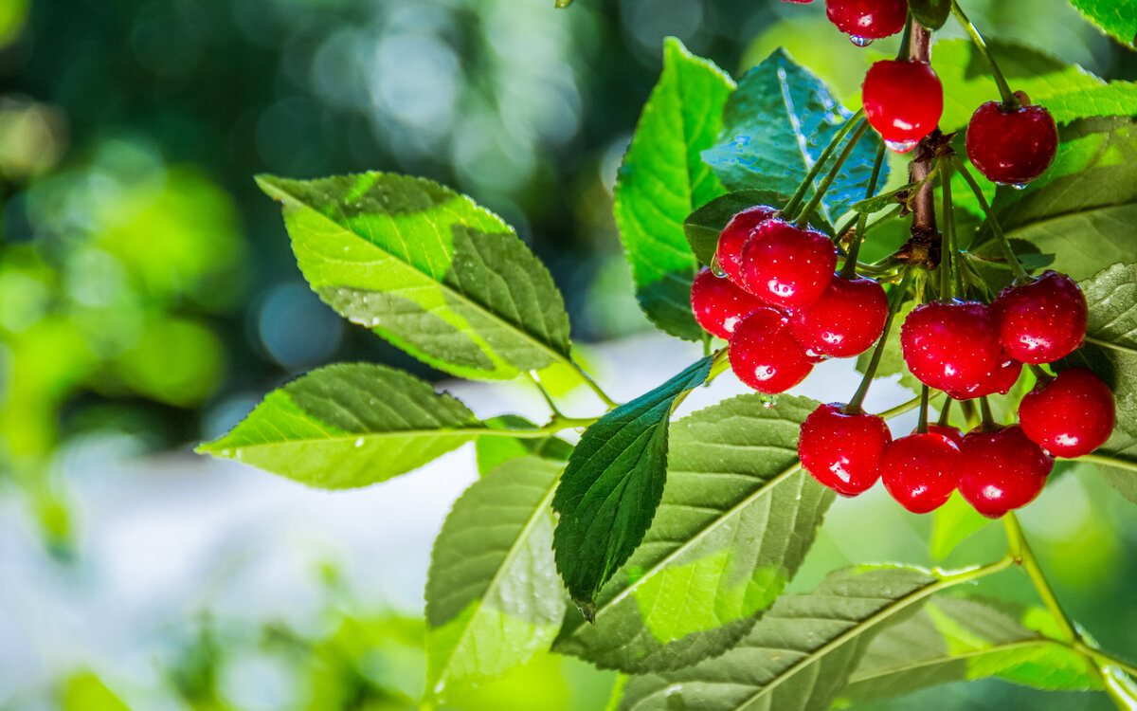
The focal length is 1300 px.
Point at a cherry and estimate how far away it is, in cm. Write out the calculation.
Location: (786, 264)
Endpoints: (743, 258), (832, 269)
Apparent span = sqrt((832 - 743)^2 + (269 - 258)^2) = 90 px
True span ≈ 1.8 cm
Distance = focal length * true span / apparent span = 1300 * 1.8 / 90 = 26.0 cm
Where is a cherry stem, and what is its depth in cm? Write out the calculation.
Location: (880, 343)
Endpoints: (852, 413), (909, 269)
Apparent span = sqrt((909 - 852)^2 + (413 - 269)^2) = 155 px
True span ≈ 3.3 cm
Distance = focal length * true span / apparent span = 1300 * 3.3 / 155 = 27.7 cm
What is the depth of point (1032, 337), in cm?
24.9
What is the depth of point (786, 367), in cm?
26.9
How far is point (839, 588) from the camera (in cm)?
32.4
